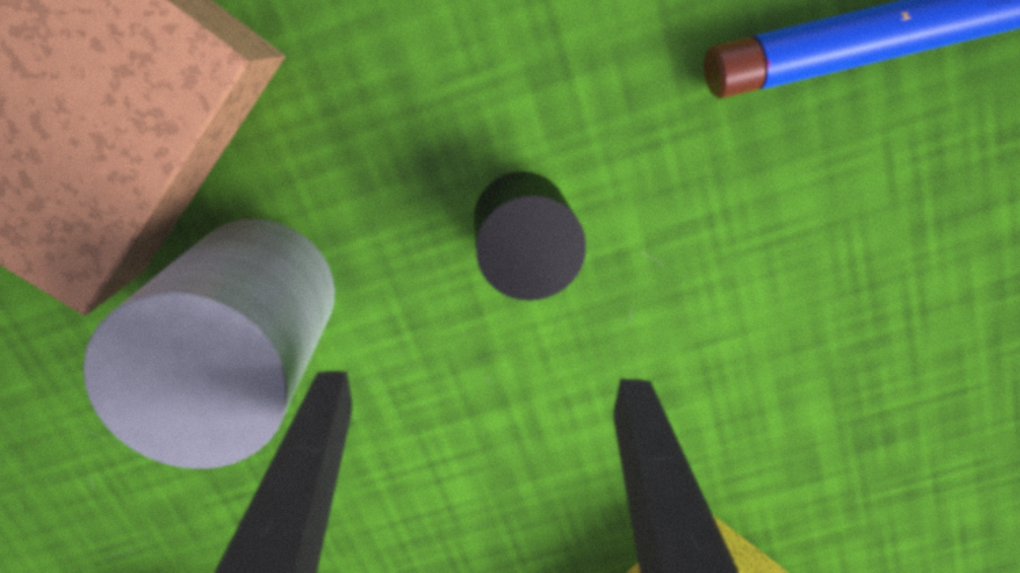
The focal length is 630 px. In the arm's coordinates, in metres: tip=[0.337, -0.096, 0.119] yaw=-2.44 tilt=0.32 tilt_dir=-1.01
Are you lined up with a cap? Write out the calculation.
Cap: at (527, 236)
Where the gripper would land: (476, 291)
Offset right in the picture ≈ 0.012 m
Offset up in the picture ≈ 0.028 m
Picture right, in the arm's axes = (cos(yaw), sin(yaw)) = (cos(-2.44), sin(-2.44)) = (-0.764, -0.645)
Picture up, in the arm's axes = (-sin(yaw), cos(yaw)) = (0.645, -0.764)
Move = offset right × picture right + offset up × picture up = 0.012 × (-0.764, -0.645) + 0.028 × (0.645, -0.764) = (0.009, -0.029) m
Target = tip + move = (0.337, -0.096) + (0.009, -0.029) = (0.346, -0.125) m
Distance to move = √(0.009² + (-0.029)²) = 0.030 m
Lined up (within 0.02 m)? 0.030 ≥ 0.02, so no
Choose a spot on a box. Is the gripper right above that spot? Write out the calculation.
Box: at (63, 98)
Where the gripper would land: (476, 291)
Offset right in the picture ≈ -0.097 m
Offset up in the picture ≈ 0.062 m
Picture right, in the arm's axes = (cos(yaw), sin(yaw)) = (cos(-2.44), sin(-2.44)) = (-0.764, -0.645)
Picture up, in the arm's axes = (-sin(yaw), cos(yaw)) = (0.645, -0.764)
Move = offset right × picture right + offset up × picture up = -0.097 × (-0.764, -0.645) + 0.062 × (0.645, -0.764) = (0.114, 0.015) m
Target = tip + move = (0.337, -0.096) + (0.114, 0.015) = (0.451, -0.081) m
Distance to move = √(0.114² + 0.015²) = 0.115 m
Lined up (within 0.02 m)? 0.115 ≥ 0.02, so no
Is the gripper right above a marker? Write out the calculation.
Marker: at (878, 33)
Where the gripper would land: (476, 291)
Offset right in the picture ≈ 0.101 m
Offset up in the picture ≈ 0.077 m
Picture right, in the arm's axes = (cos(yaw), sin(yaw)) = (cos(-2.44), sin(-2.44)) = (-0.764, -0.645)
Picture up, in the arm's axes = (-sin(yaw), cos(yaw)) = (0.645, -0.764)
Move = offset right × picture right + offset up × picture up = 0.101 × (-0.764, -0.645) + 0.077 × (0.645, -0.764) = (-0.027, -0.124) m
Target = tip + move = (0.337, -0.096) + (-0.027, -0.124) = (0.310, -0.220) m
Distance to move = √((-0.027)² + (-0.124)²) = 0.127 m
Lined up (within 0.02 m)? 0.127 ≥ 0.02, so no
